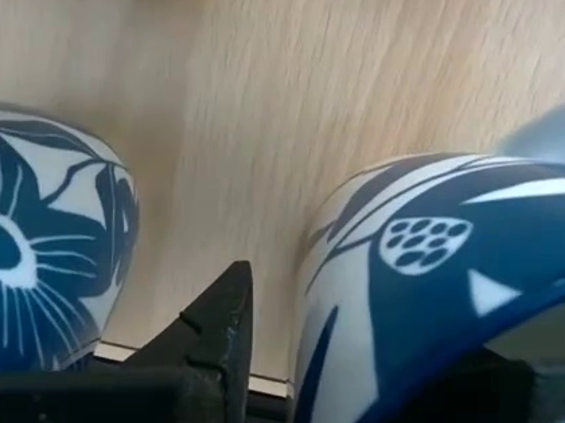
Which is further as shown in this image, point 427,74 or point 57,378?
point 427,74

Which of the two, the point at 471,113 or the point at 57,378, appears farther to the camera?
the point at 471,113

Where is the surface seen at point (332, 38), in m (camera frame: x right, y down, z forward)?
(0.015, -0.053, 0.133)

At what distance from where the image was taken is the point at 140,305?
0.513 feet

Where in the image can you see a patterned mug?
(458, 285)

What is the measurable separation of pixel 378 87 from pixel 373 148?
19mm

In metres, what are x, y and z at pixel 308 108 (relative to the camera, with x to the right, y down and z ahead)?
(0.008, -0.033, 0.139)

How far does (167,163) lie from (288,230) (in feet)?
0.153

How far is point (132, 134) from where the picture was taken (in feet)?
0.456

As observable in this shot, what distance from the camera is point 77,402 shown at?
34 millimetres

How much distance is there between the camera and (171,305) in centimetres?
15.6

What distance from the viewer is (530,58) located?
136mm

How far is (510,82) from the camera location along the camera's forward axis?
0.138 metres

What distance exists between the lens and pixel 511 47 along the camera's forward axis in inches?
5.31

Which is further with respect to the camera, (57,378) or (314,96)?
(314,96)

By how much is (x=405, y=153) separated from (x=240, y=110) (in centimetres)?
5.5

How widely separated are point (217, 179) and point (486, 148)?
0.087 meters

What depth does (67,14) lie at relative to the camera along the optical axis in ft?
0.420
